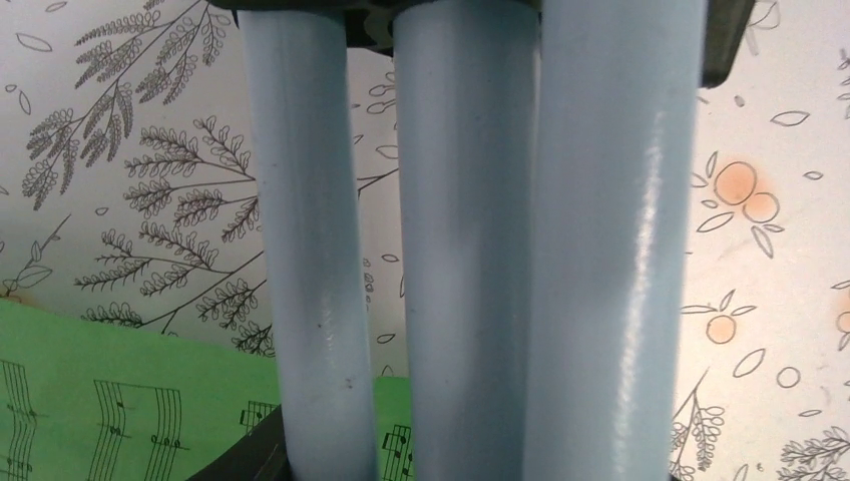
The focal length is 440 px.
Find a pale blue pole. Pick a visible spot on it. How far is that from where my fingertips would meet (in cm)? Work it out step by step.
Where the fingertips would meet: at (435, 396), depth ~ 9.5 cm
Pale blue pole: at (293, 39), depth ~ 5.9 cm
Ahead = object depth - fingertip depth = 5.9 - 9.5 = -3.6 cm
Right of the fingertips ~ -2.0 cm
Down from the fingertips ~ -6.2 cm
Straight-line distance = sqrt(ahead**2 + right**2 + down**2) = sqrt((-3.6)**2 + (-2.0)**2 + (-6.2)**2) = 7.4 cm
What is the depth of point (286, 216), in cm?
6.2
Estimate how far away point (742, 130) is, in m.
0.12
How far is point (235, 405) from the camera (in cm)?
12.4
